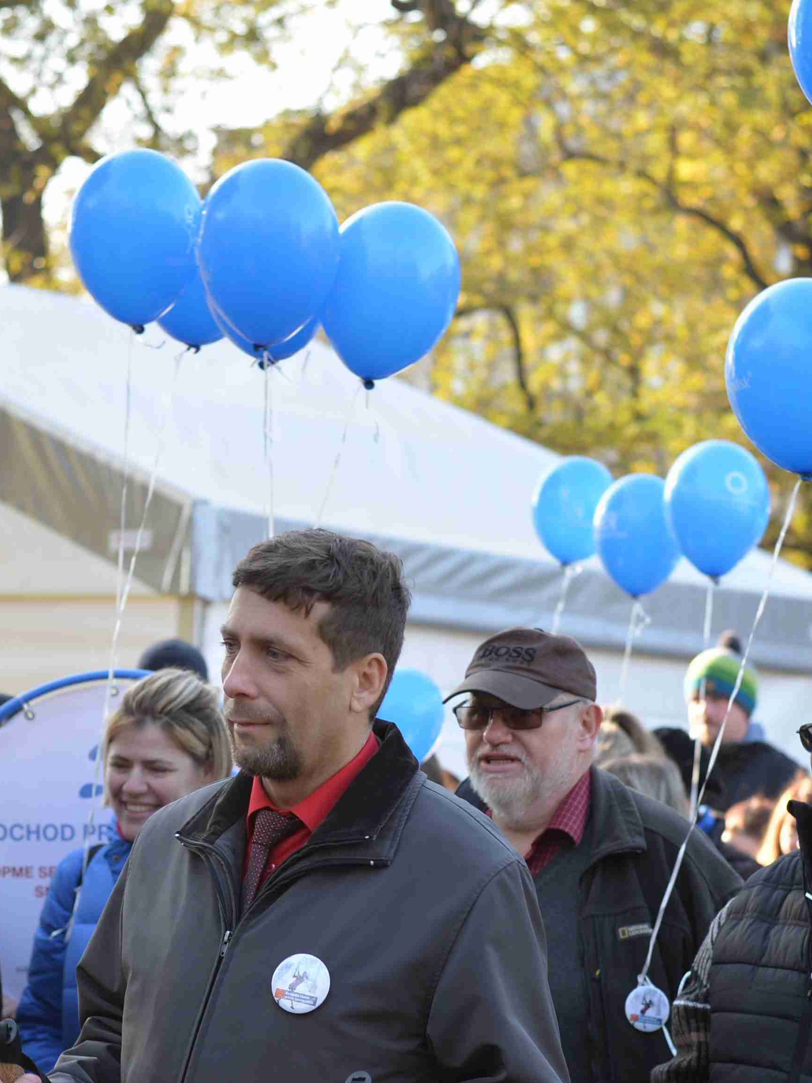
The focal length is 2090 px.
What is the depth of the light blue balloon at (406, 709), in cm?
641.8
